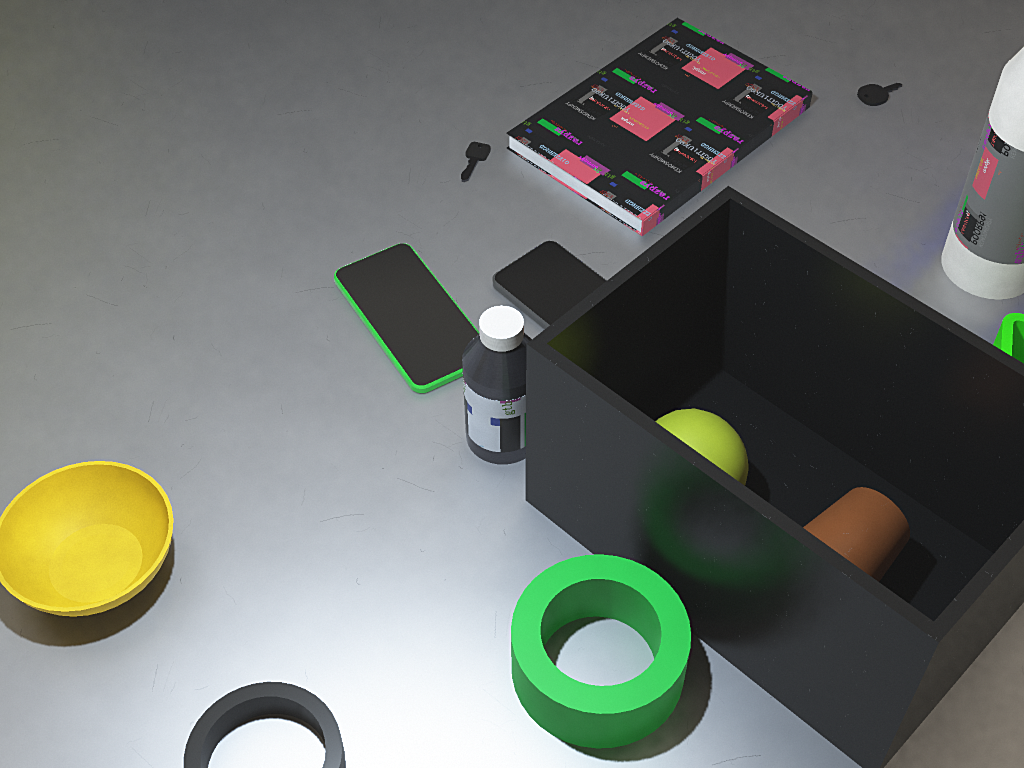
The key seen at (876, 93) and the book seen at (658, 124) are 0.214 meters apart.
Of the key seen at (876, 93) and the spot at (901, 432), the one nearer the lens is the spot at (901, 432).
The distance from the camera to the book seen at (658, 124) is 1.230 meters.
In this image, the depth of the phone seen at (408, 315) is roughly 1.100 meters.
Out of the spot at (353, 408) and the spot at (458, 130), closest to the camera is the spot at (353, 408).
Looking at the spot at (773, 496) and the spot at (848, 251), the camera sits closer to the spot at (773, 496).
